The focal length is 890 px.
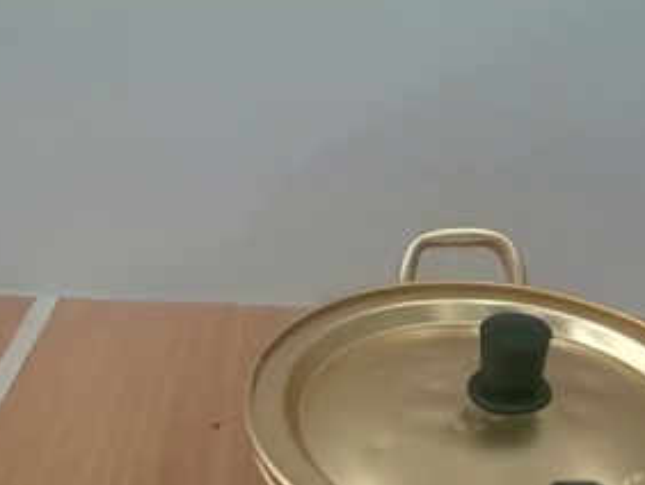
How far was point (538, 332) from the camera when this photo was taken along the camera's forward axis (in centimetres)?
27.1

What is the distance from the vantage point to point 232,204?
478mm

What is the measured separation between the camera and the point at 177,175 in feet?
1.549

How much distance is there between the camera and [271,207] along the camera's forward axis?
0.478 m

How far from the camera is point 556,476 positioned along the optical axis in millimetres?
248

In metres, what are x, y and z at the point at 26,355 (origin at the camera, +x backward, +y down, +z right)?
(-0.449, 0.057, -0.145)

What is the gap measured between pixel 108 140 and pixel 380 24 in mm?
148

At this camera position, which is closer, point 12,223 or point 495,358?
point 495,358

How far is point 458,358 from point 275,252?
198 millimetres

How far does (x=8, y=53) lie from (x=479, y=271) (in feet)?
0.862

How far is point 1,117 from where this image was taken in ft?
1.513

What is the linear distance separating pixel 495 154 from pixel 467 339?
0.533ft

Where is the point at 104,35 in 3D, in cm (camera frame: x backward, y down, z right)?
(-44.3, -9.7, -10.2)

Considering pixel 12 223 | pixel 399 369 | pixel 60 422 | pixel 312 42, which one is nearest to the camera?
pixel 399 369

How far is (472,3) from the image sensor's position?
0.431 meters

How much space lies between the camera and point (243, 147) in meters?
0.465

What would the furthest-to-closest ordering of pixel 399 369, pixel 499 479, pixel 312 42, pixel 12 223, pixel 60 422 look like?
pixel 12 223
pixel 312 42
pixel 60 422
pixel 399 369
pixel 499 479

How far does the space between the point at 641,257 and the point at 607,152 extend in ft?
0.222

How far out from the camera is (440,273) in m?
0.495

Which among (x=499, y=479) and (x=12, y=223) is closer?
(x=499, y=479)

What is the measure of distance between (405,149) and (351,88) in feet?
0.139

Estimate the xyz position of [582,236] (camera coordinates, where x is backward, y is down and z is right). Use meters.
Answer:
(-0.483, -0.003, 0.143)

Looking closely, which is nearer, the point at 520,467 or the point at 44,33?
the point at 520,467
